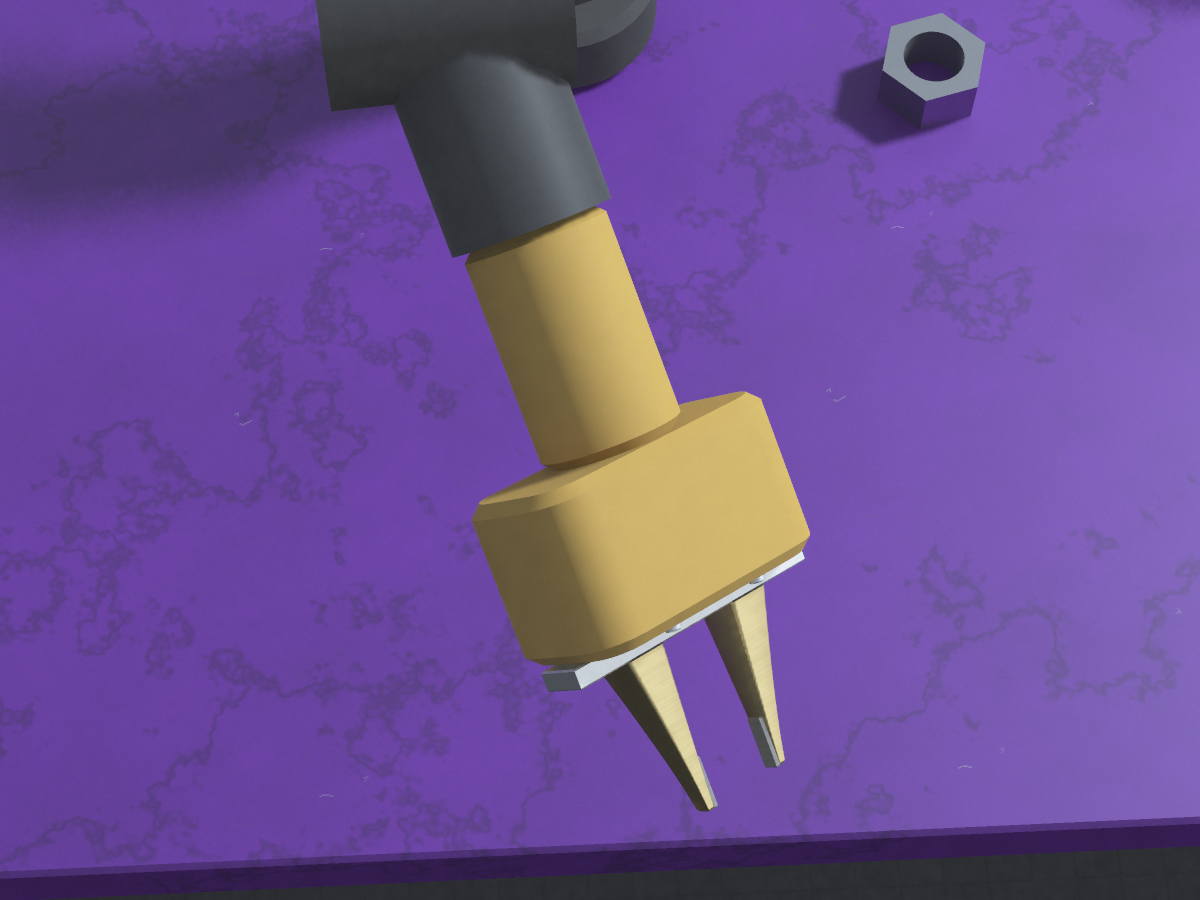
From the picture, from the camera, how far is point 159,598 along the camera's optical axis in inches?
35.15

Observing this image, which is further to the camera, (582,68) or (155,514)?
(582,68)

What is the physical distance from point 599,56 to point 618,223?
0.07 metres

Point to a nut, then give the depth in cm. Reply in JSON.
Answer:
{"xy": [941, 50], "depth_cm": 99.7}

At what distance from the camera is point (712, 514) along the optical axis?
670mm

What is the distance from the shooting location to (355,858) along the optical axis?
0.85 meters

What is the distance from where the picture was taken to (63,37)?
3.305ft

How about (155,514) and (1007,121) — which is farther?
(1007,121)

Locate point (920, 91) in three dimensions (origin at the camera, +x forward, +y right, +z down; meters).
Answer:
(0.974, 0.128, -0.143)

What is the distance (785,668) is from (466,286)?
0.20m

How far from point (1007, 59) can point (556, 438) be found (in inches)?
16.40

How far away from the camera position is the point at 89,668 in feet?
2.89

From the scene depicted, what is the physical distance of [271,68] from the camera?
1.00 m

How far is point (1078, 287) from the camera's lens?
3.140 ft

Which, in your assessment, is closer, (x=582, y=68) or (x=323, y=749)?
(x=323, y=749)

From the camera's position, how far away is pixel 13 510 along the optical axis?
908 mm

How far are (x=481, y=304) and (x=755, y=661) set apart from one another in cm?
12.9

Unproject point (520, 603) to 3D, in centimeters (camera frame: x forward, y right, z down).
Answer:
(66.4, -2.2, 4.2)
